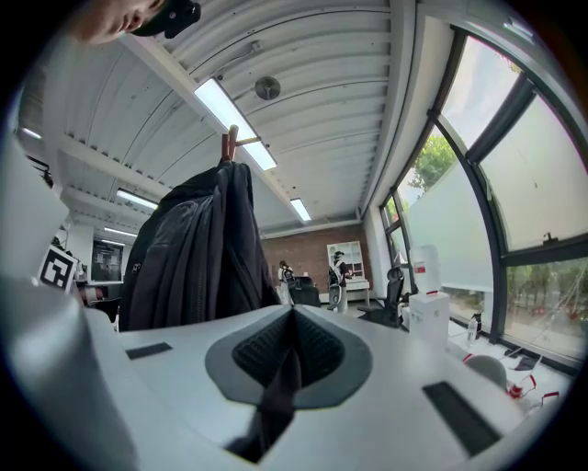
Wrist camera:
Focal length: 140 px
Query: Tell me the distance from the camera to point (381, 231).
(A) 5.6 feet
(B) 10.7 feet
(C) 20.3 feet
(D) 38.5 feet
Result: (B)
Query: Does point (354, 259) fall at a range of less than 30 feet from the camera?
(A) Yes
(B) No
Result: (A)
Query: depth from camera for point (338, 199)
(A) 5.1 feet
(B) 11.4 feet
(C) 7.6 feet
Result: (B)
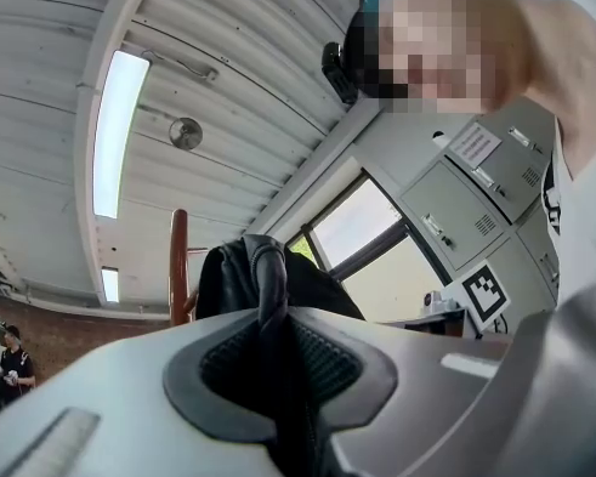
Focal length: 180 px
Query: Tell me the distance from the camera to point (154, 277).
(A) 8.4 feet
(B) 17.1 feet
Result: (A)
Query: Does point (204, 162) fall at a range of less than 3 feet from the camera?
(A) No
(B) Yes
Result: (A)
Query: depth from camera for point (265, 119)
(A) 8.5 feet
(B) 2.2 feet
(C) 1.1 feet
(D) 4.3 feet
Result: (D)
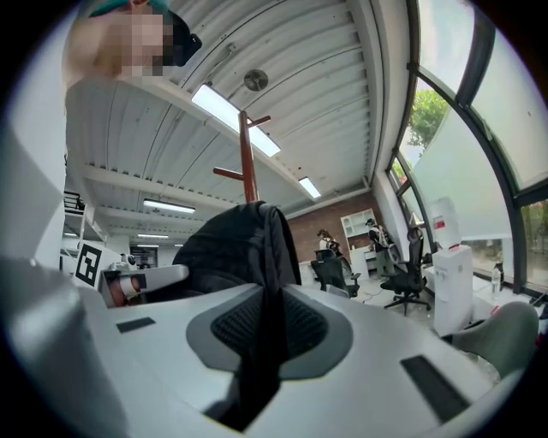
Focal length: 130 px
Query: Tell me the distance from the camera to point (275, 185).
(A) 17.1 feet
(B) 10.7 feet
Result: (B)
Query: Does point (234, 122) fall at a range of less than 2 feet from the camera?
(A) Yes
(B) No
Result: (B)
Query: depth from camera for point (304, 138)
(A) 3.9 feet
(B) 2.4 feet
(C) 6.3 feet
Result: (C)
